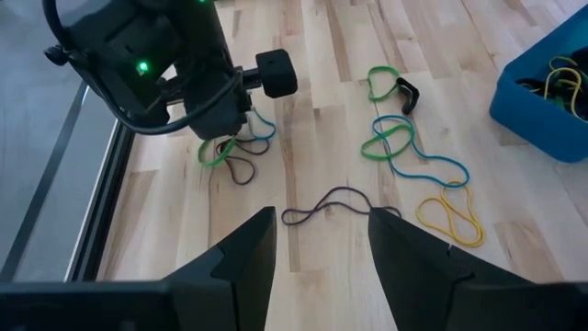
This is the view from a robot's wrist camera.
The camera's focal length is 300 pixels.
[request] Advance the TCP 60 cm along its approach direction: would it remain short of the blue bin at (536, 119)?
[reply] No
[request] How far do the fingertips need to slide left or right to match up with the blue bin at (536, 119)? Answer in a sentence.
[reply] The lateral shift required before the jaws line up with the blue bin at (536, 119) is 25.5 cm right.
